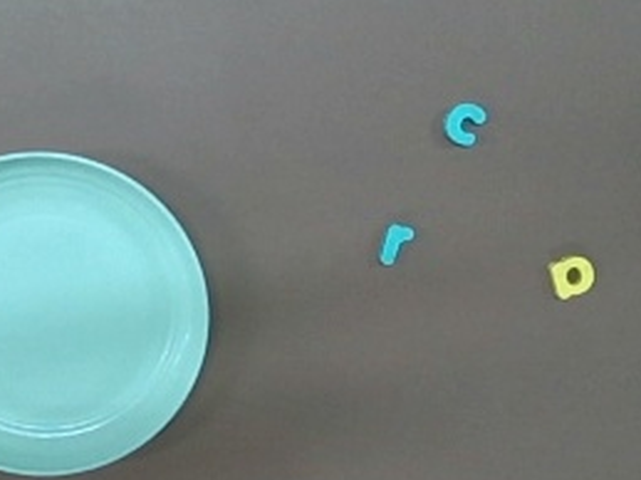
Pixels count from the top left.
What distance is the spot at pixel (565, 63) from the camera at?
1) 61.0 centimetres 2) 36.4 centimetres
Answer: 1
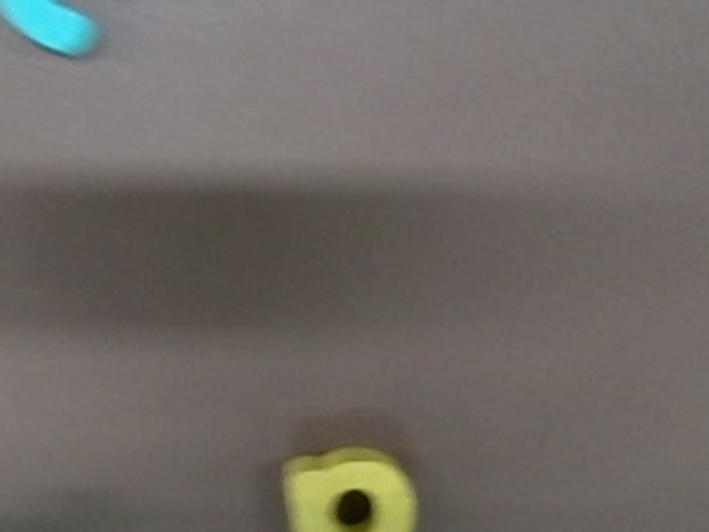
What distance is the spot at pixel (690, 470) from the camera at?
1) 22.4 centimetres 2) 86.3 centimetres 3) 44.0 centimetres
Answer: 1
